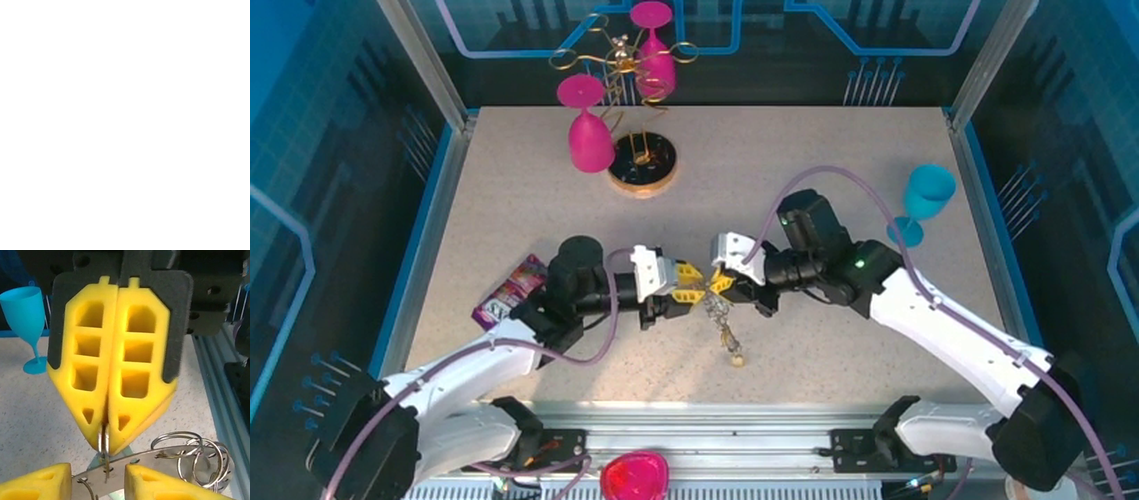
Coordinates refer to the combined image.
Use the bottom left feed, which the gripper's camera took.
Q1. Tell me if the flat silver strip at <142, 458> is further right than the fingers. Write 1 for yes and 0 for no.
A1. 1

